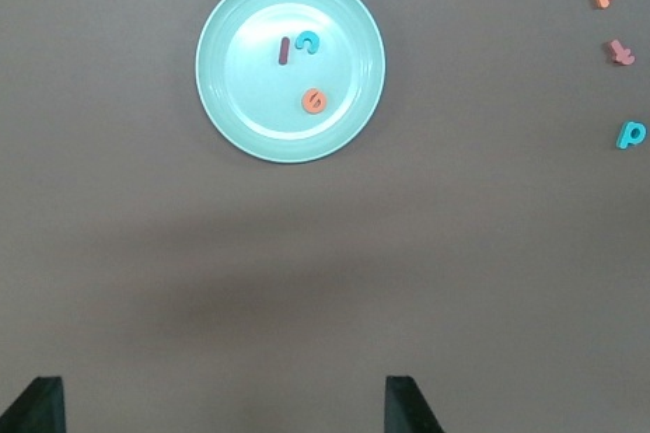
[request] For the green plate at column 251, row 93, give the up-or-down offset from the gripper's boresight in the wrist image. Give it in centimeters. Format: JSON Use signs: + is up.
[reply] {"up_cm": 12.1}
[request] What's the along-axis gap between the gripper tips and the green plate at column 251, row 93 (centimeters)? Format: JSON
[reply] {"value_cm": 43.3}
